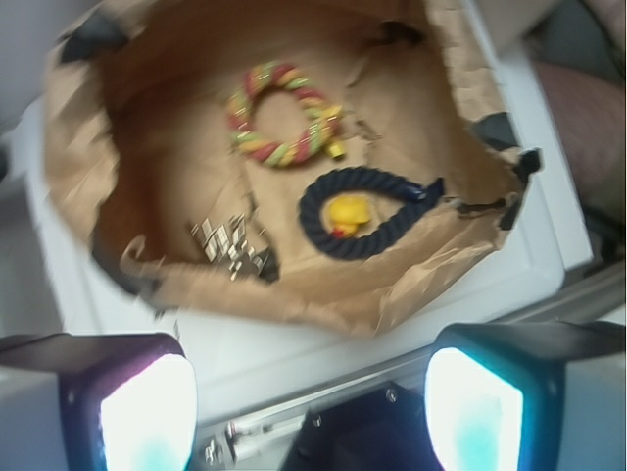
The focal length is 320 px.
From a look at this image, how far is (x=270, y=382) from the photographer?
0.251m

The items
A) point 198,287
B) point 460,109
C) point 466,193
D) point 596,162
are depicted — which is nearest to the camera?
point 198,287

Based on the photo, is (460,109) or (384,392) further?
(384,392)

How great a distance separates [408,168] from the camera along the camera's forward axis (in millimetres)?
265

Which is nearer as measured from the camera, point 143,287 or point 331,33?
point 143,287

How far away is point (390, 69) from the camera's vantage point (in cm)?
26.5

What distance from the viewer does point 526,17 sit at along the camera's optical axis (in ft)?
0.729

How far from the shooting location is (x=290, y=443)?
0.815ft

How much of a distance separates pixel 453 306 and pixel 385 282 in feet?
0.223

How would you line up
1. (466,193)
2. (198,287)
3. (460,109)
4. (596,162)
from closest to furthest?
(198,287) → (460,109) → (466,193) → (596,162)

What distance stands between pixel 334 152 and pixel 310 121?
0.118ft

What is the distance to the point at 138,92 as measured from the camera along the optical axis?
0.809ft

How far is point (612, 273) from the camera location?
0.265 m

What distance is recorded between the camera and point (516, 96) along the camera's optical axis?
10.65 inches

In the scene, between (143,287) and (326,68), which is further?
(326,68)

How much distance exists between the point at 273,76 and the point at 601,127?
1.389 ft

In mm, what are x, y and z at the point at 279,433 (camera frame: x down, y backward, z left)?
(152, -249, 15)

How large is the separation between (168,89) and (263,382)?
245 mm

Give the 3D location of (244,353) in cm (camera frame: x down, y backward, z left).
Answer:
(8.9, -25.2, 4.2)

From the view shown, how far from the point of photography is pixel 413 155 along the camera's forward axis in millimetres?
266

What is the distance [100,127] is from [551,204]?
34.0 centimetres

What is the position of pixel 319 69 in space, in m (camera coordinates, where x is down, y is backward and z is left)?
(-0.143, -0.266, -0.018)

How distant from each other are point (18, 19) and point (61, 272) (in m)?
0.196
